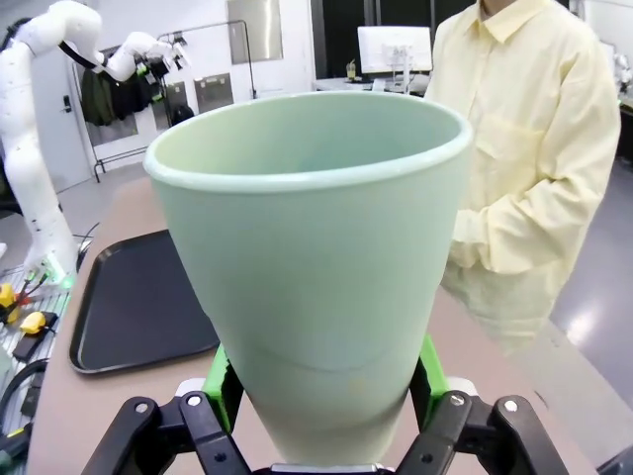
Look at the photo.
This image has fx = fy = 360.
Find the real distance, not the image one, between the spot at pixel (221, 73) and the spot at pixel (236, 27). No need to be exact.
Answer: Close to 23 in.
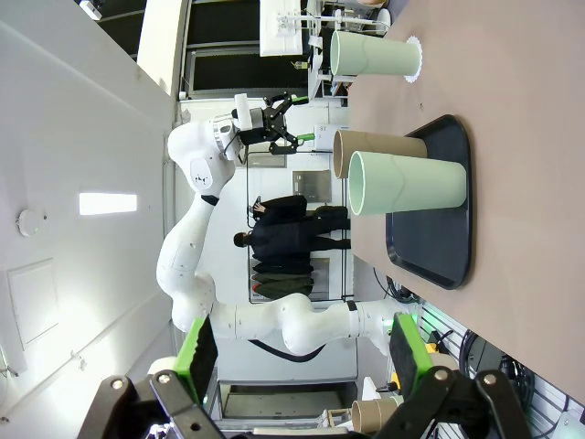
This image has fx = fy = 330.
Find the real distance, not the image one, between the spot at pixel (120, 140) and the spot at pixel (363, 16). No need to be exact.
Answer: Close to 105 in.
